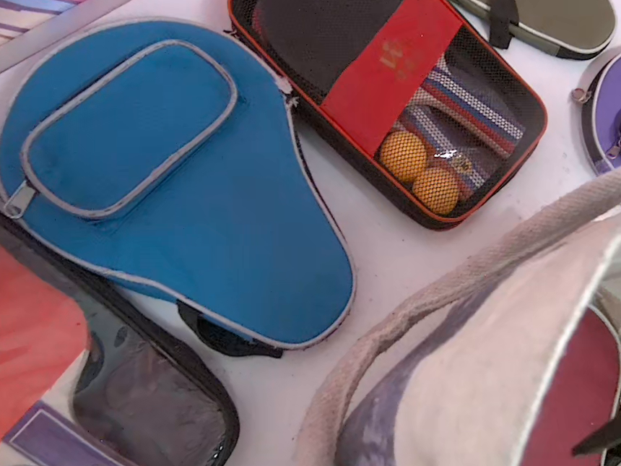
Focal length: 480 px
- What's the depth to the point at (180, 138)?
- ~42.0 cm
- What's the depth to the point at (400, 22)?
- ~45.7 cm
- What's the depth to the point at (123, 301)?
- ~40.2 cm
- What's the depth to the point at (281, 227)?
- ~40.1 cm
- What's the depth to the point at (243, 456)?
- ~37.6 cm
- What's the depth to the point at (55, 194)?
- ~40.3 cm
